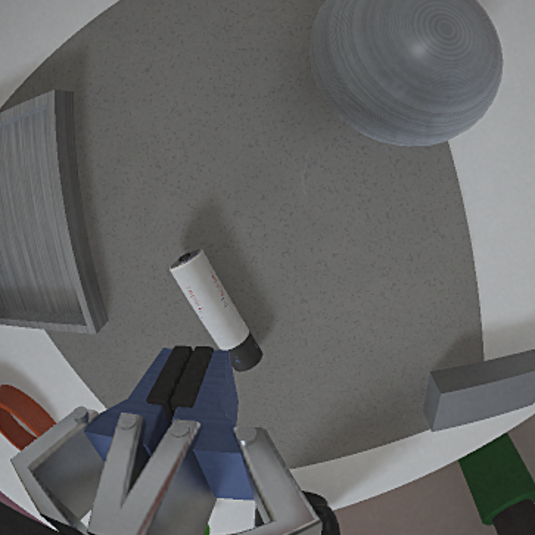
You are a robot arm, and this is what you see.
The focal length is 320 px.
Operator: Should the end effector go left or right so it's aligned with the roll of tape @ (x=19, y=408)?
Robot: left
Operator: How far forward of the tool tip is the block @ (x=484, y=389), along the tool axis? No need to be exact.
Robot: 49 mm
Operator: Please estimate how far the tray @ (x=27, y=217) lies ahead of the gripper tips along its pointing axis. No need to be exact.
Robot: 62 mm
Operator: Forward gap along the tool axis between gripper tips and the battery @ (x=215, y=310)? No need to be exact.
Robot: 50 mm
Operator: Check: the ball @ (x=406, y=56) lies to the left of the end effector? Return a boolean.
Robot: false
